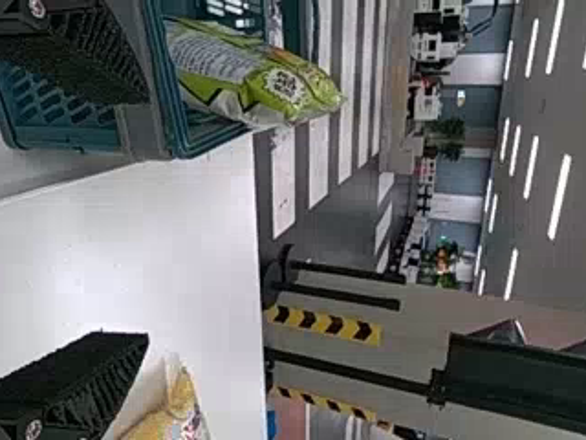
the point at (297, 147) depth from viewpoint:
3.0 meters
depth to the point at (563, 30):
6.7 meters
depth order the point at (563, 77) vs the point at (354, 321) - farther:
the point at (563, 77)
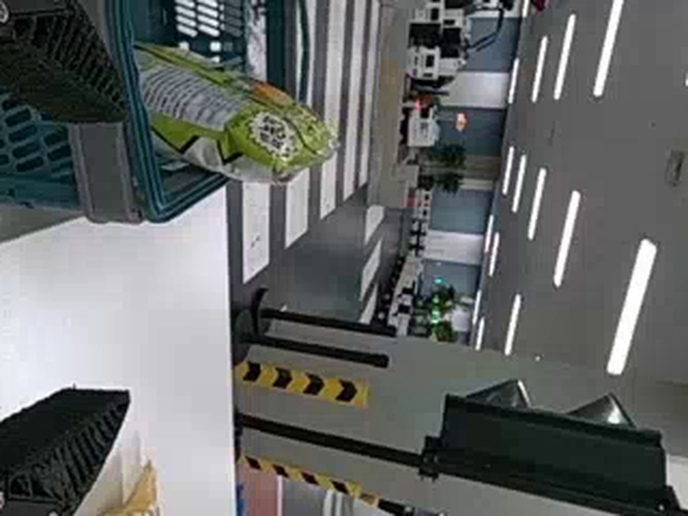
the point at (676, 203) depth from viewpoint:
3.6 meters
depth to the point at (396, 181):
6.9 meters
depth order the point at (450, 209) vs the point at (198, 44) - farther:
the point at (450, 209)
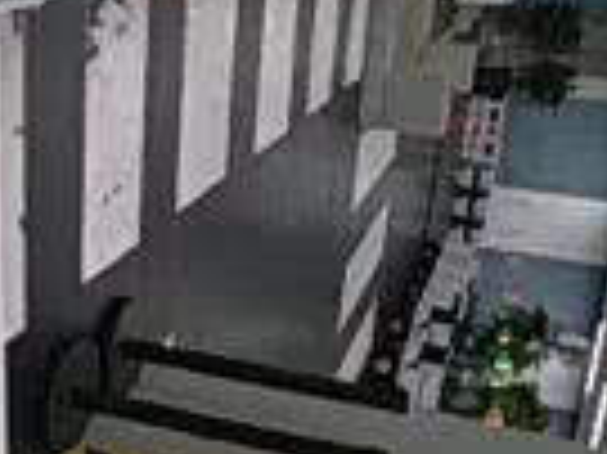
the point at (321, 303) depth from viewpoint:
6.6 meters
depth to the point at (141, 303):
3.2 meters
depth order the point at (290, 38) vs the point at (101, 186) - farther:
the point at (290, 38)
